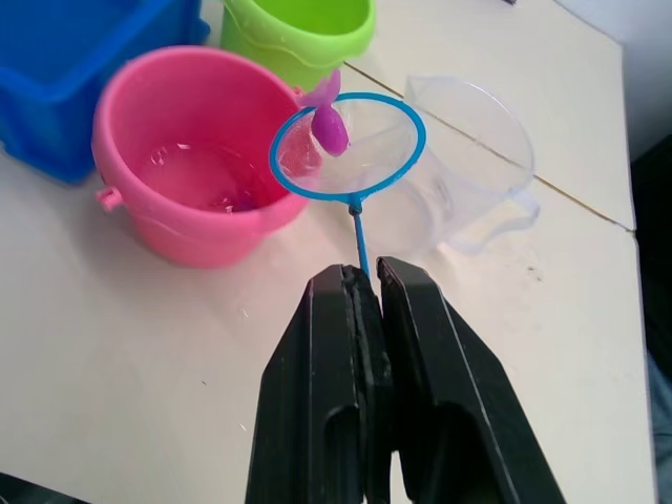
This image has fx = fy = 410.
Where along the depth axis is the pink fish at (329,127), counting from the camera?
about 7.3 inches
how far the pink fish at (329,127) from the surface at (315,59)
about 4.2 inches
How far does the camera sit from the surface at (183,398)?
about 8.3 inches
